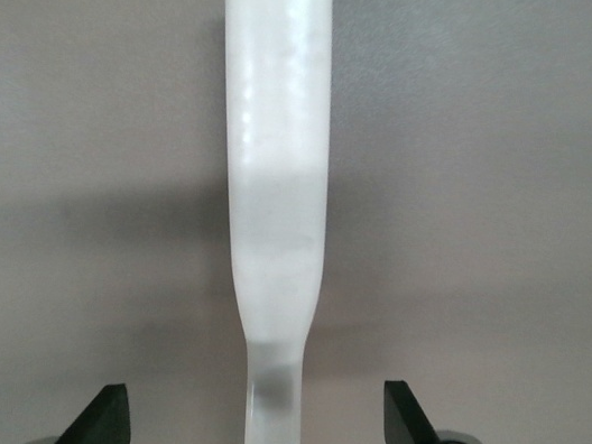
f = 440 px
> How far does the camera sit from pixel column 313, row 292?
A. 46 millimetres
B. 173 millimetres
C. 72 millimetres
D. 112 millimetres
B.
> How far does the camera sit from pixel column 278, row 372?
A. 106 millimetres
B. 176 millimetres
B.
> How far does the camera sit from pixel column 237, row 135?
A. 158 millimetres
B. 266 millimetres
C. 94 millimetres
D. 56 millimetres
A.
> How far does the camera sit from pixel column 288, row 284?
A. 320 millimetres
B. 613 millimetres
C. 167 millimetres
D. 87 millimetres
C.
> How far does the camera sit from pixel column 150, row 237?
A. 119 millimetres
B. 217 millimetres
B.
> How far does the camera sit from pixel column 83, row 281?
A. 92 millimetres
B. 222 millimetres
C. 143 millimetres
B.
